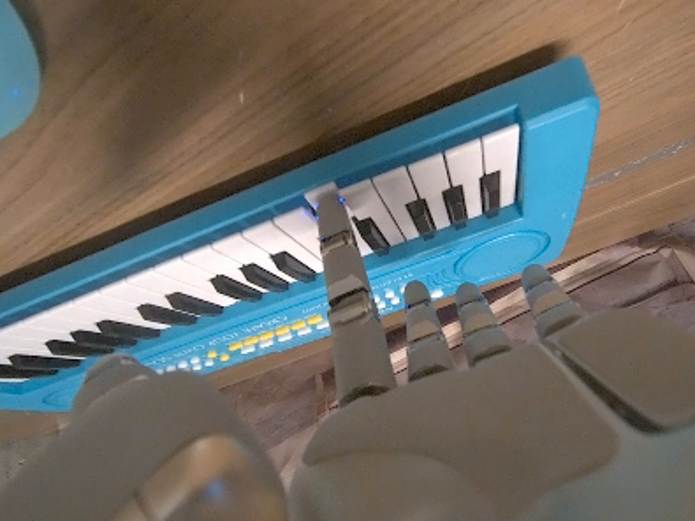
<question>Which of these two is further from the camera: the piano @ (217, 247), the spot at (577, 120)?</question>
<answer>The piano @ (217, 247)</answer>
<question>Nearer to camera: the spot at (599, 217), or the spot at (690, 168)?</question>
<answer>The spot at (690, 168)</answer>
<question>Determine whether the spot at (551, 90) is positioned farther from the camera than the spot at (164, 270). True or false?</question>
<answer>False</answer>
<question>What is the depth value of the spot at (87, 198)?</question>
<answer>0.189 meters</answer>
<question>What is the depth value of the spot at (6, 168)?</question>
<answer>0.165 meters</answer>
